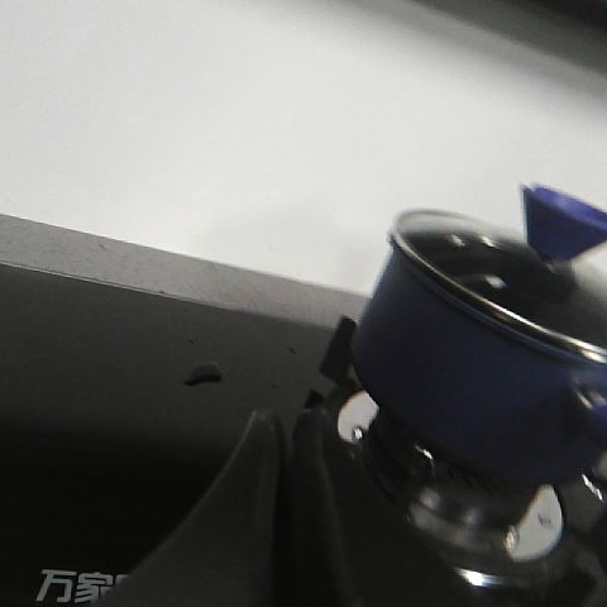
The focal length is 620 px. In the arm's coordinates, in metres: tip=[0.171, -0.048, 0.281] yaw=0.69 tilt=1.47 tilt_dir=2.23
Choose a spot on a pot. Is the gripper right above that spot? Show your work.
Pot: at (516, 359)
Where the gripper would land: below the image
Error right in the image ≈ 0.127 m
Error up in the image ≈ 0.154 m
Image right, in the arm's axes = (cos(yaw), sin(yaw)) = (cos(0.69), sin(0.69)) = (0.771, 0.637)
Image up, in the arm's axes = (-sin(yaw), cos(yaw)) = (-0.637, 0.771)
Move = error right × image right + error up × image up = 0.127 × (0.771, 0.637) + 0.154 × (-0.637, 0.771) = (0.000, 0.200) m
Goal = tip + move = (0.171, -0.048) + (0.000, 0.200) = (0.171, 0.152) m
Length of the move = √(0.000² + 0.200²) = 0.200 m
Lined up (within 0.02 m)? 0.200 ≥ 0.02, so no
